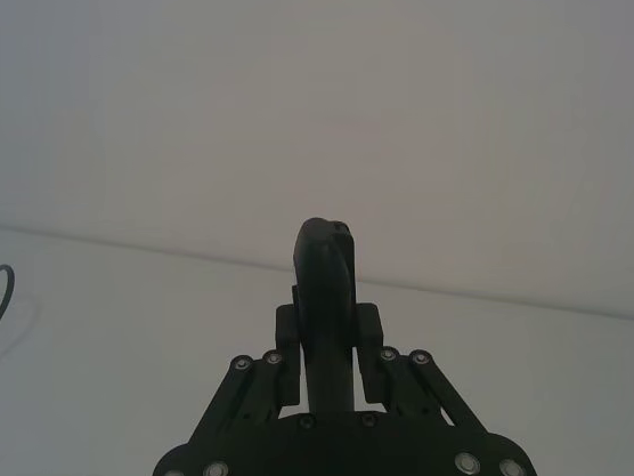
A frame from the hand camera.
Prompt: Give me the range from the camera to point [64, 226]. I need it in cm. Just the number.
Response: 62.1

Prompt: How far away from the viewer does point [633, 381] sit, in cm? Just the number.
Response: 37.5

Prompt: What is the depth value of point [626, 443], in cm? Just the number.
Response: 32.2

Prompt: distance from camera to point [452, 48], in cm? Just the number.
Response: 39.1

Prompt: how far away is point [96, 322] from the camera in this shot
I need it in cm. Just the number.
Response: 43.8

